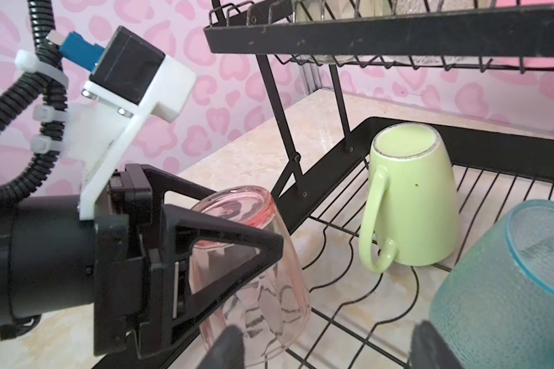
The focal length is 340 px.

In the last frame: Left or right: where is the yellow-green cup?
Right.
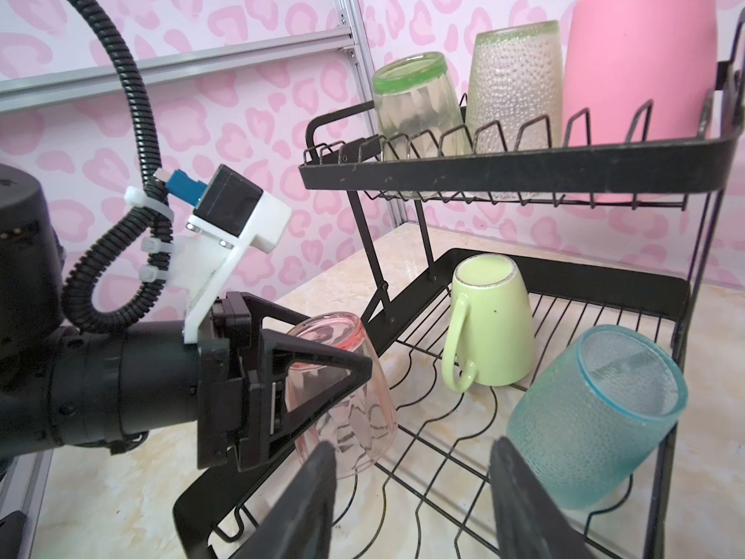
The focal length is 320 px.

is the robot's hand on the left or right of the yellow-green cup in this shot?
Left.
